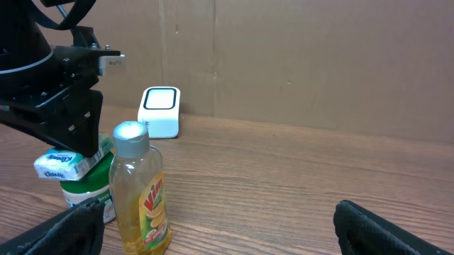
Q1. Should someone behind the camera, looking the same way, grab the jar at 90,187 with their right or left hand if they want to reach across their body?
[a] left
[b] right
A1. [b]

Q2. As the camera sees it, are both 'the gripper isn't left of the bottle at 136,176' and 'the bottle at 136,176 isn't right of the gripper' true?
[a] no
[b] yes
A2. [b]

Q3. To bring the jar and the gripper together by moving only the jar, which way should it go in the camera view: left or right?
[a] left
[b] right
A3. [b]

